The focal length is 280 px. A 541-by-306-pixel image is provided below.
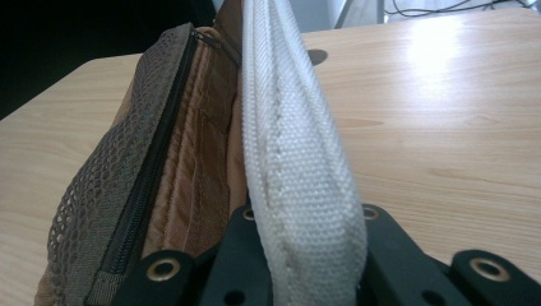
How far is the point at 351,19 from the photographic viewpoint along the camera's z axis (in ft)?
6.52

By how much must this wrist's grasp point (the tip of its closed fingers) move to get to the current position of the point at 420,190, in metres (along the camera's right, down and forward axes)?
(0.096, 0.020, 0.080)

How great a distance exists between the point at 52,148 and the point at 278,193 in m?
0.43

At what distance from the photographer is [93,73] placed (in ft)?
1.88

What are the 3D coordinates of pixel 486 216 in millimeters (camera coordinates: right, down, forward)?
(133, 39, 169)

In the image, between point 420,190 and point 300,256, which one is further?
point 420,190

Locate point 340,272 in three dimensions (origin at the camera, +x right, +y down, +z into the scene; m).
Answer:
(0.016, 0.027, 0.062)

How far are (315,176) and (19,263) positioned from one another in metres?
0.30

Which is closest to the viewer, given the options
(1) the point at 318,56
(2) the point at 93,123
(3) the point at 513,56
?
(3) the point at 513,56

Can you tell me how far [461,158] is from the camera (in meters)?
0.20

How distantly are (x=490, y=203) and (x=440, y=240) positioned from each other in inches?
1.69

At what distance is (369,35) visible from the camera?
374 millimetres

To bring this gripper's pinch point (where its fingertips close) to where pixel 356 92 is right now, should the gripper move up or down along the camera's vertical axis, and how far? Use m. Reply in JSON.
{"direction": "up", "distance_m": 0.070}

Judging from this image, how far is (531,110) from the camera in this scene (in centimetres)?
21.6

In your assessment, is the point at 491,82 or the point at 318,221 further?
the point at 491,82

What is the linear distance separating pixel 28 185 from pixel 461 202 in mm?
436

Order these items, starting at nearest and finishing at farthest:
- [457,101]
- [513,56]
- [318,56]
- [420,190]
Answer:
1. [420,190]
2. [457,101]
3. [513,56]
4. [318,56]

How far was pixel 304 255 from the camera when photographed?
0.203 ft

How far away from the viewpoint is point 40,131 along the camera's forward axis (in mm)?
430

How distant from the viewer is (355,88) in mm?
296

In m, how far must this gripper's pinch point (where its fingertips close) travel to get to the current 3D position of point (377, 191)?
0.11

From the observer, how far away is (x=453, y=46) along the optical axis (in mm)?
304

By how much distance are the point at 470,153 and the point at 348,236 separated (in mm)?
192

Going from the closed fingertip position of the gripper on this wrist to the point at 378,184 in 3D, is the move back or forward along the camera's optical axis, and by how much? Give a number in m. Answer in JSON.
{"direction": "forward", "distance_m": 0.092}

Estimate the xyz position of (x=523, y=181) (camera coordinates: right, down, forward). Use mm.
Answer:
(164, 19, 178)

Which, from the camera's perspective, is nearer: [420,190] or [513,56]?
[420,190]
